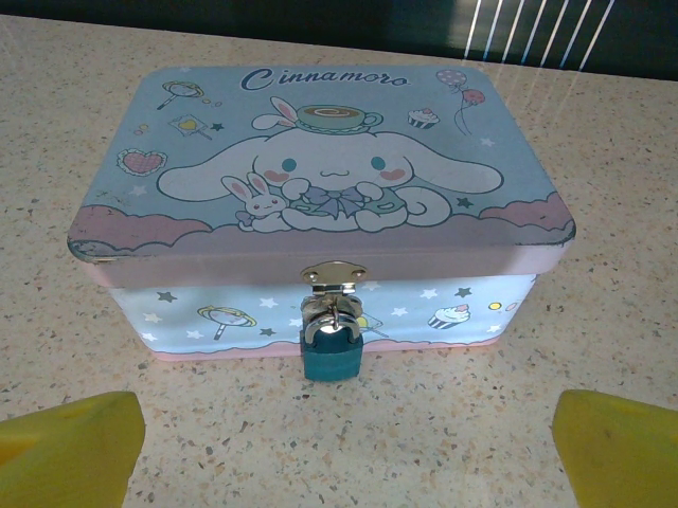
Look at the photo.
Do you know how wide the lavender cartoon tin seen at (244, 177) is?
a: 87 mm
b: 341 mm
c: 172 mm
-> c
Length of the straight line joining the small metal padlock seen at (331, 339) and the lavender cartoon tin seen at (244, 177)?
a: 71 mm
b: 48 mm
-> a
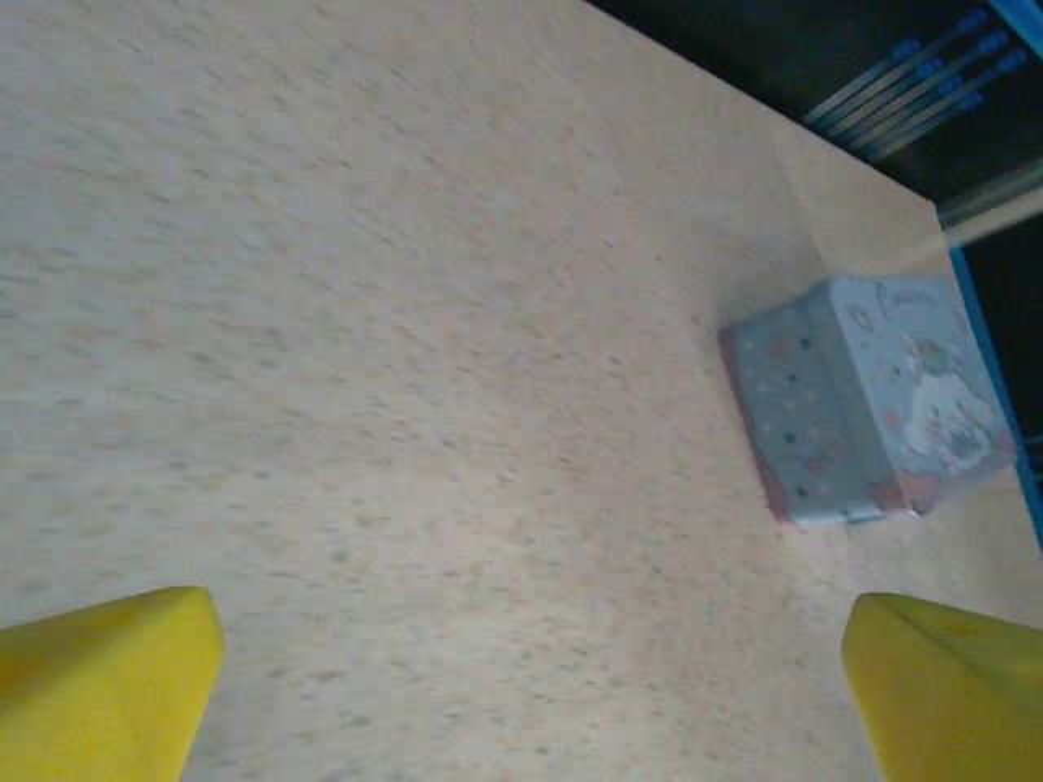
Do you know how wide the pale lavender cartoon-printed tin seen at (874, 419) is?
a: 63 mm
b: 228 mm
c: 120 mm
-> c
